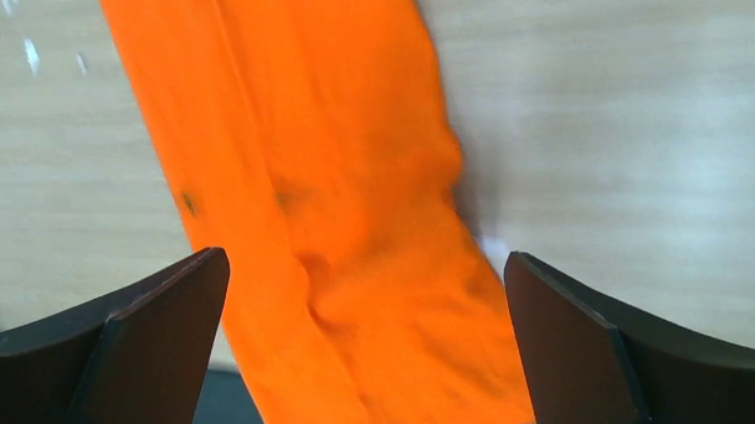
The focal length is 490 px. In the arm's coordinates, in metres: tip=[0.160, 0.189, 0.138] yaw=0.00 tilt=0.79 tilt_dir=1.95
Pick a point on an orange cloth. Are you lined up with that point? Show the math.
Orange cloth: pixel (275, 45)
Going straight down, the gripper lands at: (445, 208)
Offset right in the image ≈ -0.101 m
Offset up in the image ≈ 0.089 m
Image right, in the arm's axes = (cos(yaw), sin(yaw)) = (cos(0.00), sin(0.00)) = (1.000, 0.000)
Image up, in the arm's axes = (-sin(yaw), cos(yaw)) = (0.000, 1.000)
Move = offset right · image right + offset up · image up = -0.101 · (1.000, 0.000) + 0.089 · (0.000, 1.000) = (-0.101, 0.089) m
Target = tip + move = (0.160, 0.189) + (-0.101, 0.089) = (0.059, 0.278) m
Length of the move = √((-0.101)² + 0.089²) = 0.135 m
Lined up (within 0.02 m)? 0.135 ≥ 0.02, so no
